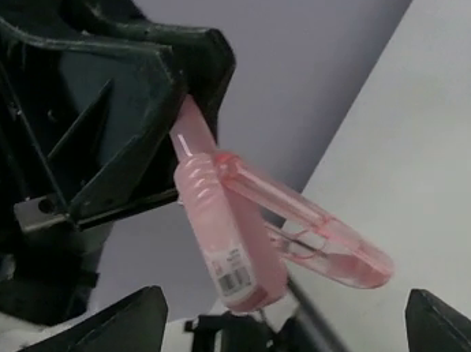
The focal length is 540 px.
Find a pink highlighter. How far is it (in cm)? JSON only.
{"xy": [224, 194], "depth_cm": 15.4}
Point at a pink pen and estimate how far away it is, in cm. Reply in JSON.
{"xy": [247, 270], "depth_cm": 15.0}
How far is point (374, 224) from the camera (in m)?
0.60
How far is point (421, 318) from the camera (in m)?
0.13
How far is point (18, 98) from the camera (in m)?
0.20
